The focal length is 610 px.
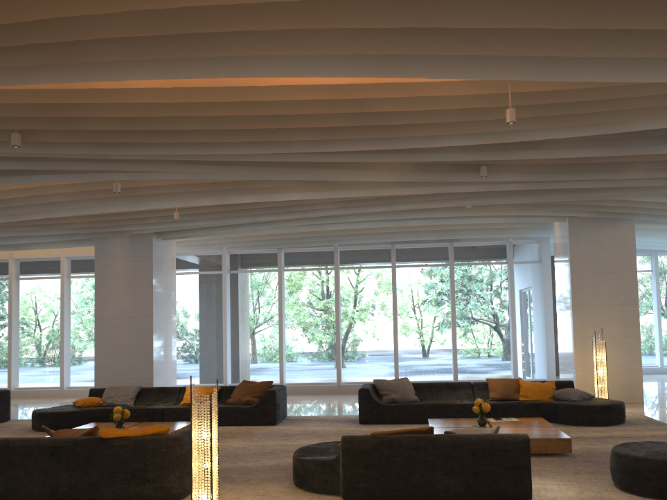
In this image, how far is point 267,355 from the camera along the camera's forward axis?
14928 millimetres

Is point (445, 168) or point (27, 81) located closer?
point (27, 81)

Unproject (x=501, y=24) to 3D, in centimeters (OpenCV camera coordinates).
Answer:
(120, -160, 443)

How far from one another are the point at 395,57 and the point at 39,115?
3.73m

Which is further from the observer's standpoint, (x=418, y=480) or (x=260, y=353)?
(x=260, y=353)

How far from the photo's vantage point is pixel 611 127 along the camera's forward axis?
634 cm

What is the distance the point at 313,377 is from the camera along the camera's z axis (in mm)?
14729

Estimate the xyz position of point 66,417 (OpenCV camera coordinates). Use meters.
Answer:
(-4.25, 2.68, 9.80)

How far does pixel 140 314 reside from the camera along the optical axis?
41.6 feet

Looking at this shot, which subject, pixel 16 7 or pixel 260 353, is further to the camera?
pixel 260 353

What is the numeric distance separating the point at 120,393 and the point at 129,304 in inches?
104

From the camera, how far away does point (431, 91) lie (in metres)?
6.16

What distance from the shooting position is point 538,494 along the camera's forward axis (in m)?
5.37

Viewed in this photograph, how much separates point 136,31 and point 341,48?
1.46 metres

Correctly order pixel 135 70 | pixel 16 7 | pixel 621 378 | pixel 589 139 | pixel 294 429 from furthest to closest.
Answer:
pixel 621 378
pixel 294 429
pixel 589 139
pixel 135 70
pixel 16 7

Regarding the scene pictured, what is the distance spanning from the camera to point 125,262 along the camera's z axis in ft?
42.2

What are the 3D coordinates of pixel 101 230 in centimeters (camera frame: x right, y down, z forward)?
(-442, -35, 1195)

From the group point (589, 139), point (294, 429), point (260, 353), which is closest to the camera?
point (589, 139)

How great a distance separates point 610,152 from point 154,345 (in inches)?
367

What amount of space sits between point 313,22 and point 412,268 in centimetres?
1072

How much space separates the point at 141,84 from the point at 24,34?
1512 mm

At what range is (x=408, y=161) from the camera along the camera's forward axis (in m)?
8.00

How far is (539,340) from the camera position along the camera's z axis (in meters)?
14.2
